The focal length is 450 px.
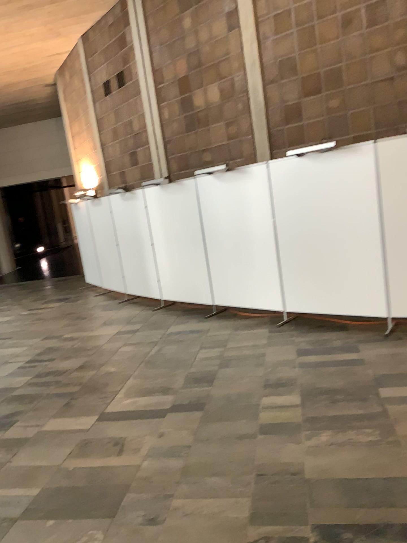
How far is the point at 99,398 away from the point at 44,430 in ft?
1.94

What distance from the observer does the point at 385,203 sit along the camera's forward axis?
450 centimetres

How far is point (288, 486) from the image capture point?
100 inches

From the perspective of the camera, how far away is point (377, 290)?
4.76 metres

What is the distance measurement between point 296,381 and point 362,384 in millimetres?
533

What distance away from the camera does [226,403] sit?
3670 mm

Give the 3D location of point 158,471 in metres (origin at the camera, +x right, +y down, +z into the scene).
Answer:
(-0.28, 1.31, 2.88)

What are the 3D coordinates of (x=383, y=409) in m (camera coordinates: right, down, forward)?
(1.29, 1.02, 3.21)

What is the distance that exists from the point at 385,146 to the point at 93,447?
3776 mm

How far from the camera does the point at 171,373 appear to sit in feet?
14.7

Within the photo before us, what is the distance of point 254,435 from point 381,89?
12.0 feet

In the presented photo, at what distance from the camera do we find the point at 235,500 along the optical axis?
98.6 inches

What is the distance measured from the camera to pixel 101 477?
2.90m

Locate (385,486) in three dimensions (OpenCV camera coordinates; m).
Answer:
(0.99, 1.18, 2.42)

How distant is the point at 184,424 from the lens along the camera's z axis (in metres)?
3.43

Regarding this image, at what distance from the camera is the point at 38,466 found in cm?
314
